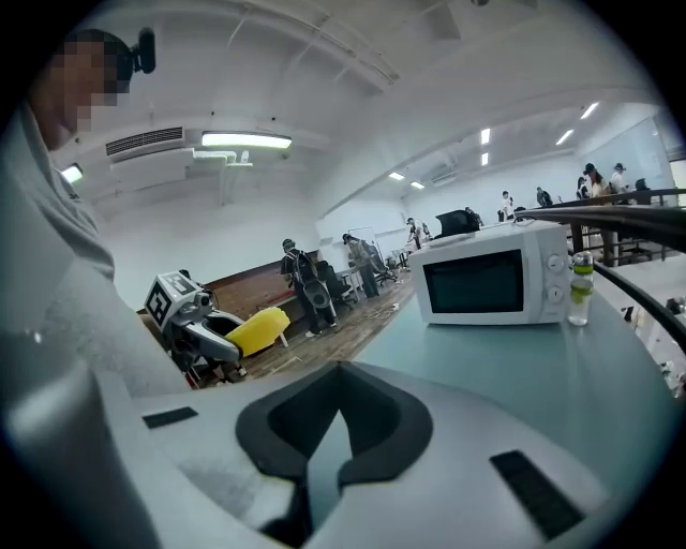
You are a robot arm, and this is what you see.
The spot at (x=479, y=249) is at a depth of 0.33 m.
The z-distance from the camera to the spot at (x=327, y=220) is 3.90 m.
Of the pair the spot at (x=225, y=340) and the spot at (x=293, y=148), the one farther out is the spot at (x=293, y=148).
When the spot at (x=283, y=163) and the spot at (x=427, y=161) are compared by camera distance, the farther is the spot at (x=427, y=161).
The range from the camera to the spot at (x=219, y=278) is 2.37 m.
